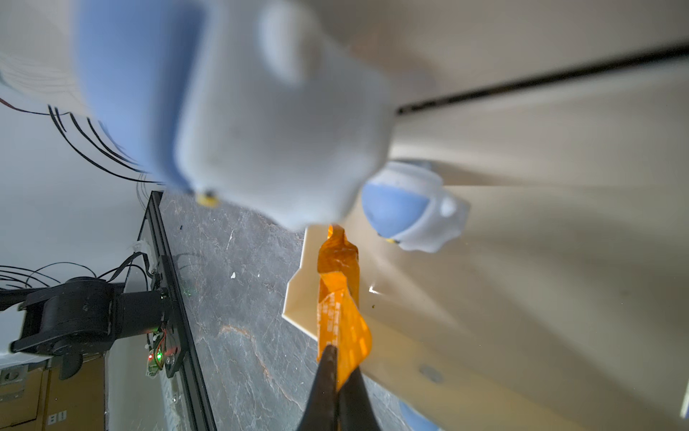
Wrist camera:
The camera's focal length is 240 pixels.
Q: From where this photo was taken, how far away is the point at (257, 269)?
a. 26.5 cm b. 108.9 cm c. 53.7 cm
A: a
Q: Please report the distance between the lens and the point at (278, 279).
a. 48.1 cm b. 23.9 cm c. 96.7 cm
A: b
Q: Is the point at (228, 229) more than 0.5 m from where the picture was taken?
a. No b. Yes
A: a
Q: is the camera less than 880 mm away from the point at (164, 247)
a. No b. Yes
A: b
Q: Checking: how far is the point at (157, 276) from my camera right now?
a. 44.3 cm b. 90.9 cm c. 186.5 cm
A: a
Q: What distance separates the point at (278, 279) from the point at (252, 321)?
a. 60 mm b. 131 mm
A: a
